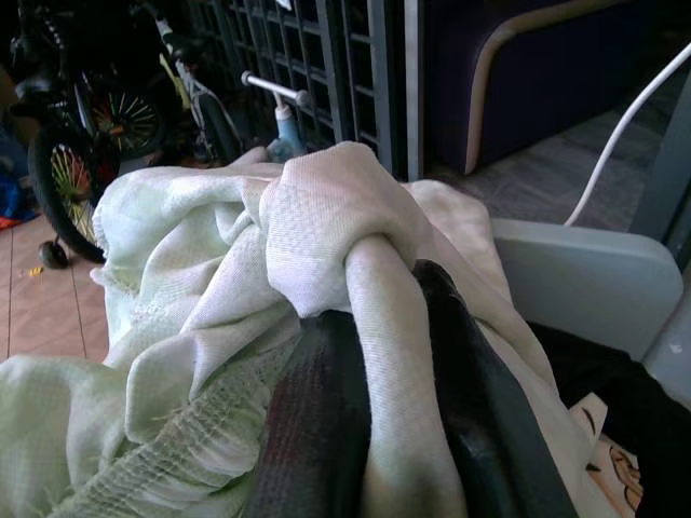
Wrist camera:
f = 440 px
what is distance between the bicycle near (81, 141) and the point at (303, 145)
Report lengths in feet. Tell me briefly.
That's roughly 2.2 ft.
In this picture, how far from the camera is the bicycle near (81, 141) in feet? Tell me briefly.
Roughly 4.2 ft.
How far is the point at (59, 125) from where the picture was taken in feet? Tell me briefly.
4.1 ft or so.
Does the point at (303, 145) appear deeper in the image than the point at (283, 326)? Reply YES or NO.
YES
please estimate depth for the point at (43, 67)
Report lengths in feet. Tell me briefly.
Maybe 4.2 ft.
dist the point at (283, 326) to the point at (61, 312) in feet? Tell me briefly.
Around 4.4 ft, point to point.
